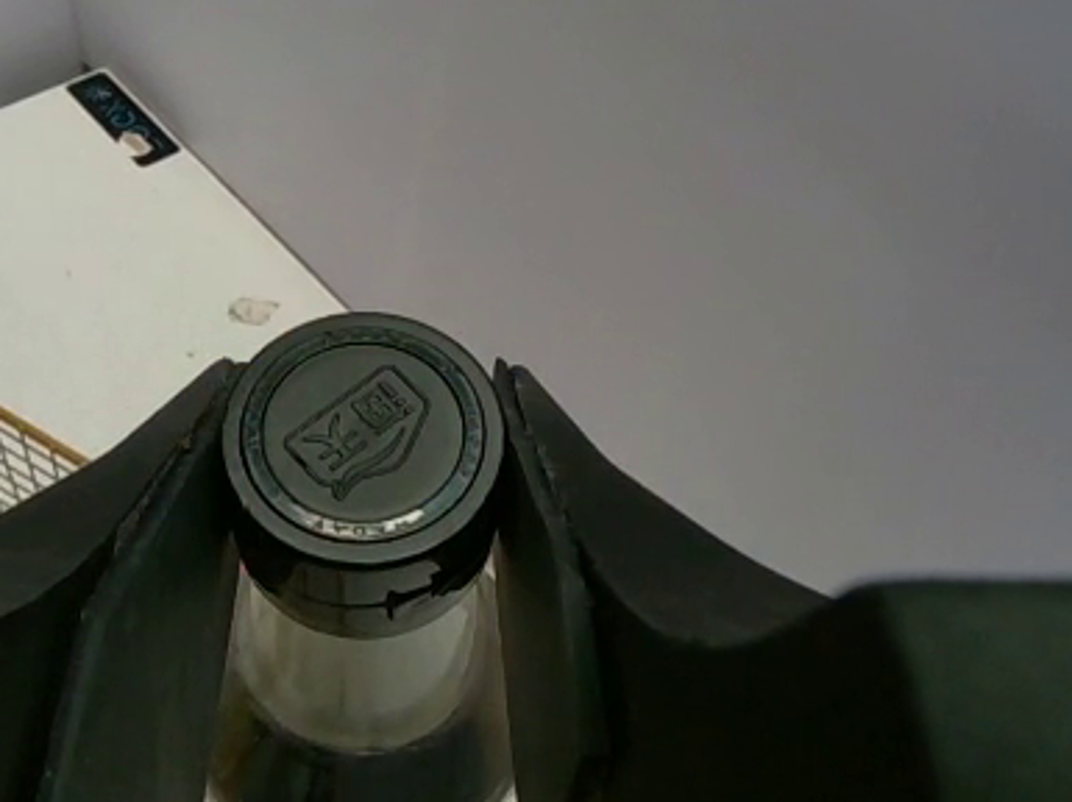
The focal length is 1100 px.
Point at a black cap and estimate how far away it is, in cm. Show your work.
Position in the image: (366, 427)
Edges: (364, 316), (364, 636)
Size in pixels = 636 - 316 = 320 px
Real size ≈ 3.5 cm
Depth = focal length * real size / size in pixels = 1100 * 3.5 / 320 = 12.0 cm
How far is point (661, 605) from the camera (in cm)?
7.1
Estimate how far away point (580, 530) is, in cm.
9.0
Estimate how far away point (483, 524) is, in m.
0.11
